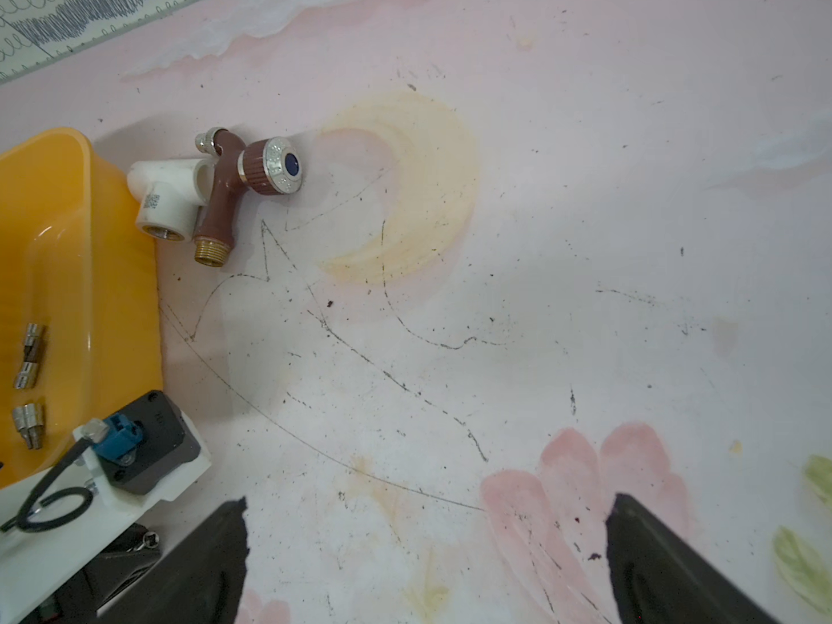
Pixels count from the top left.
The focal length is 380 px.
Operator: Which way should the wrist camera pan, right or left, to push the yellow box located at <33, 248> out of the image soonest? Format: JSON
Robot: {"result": "right"}
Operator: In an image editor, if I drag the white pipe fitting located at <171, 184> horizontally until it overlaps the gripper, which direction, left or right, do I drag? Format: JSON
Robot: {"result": "right"}
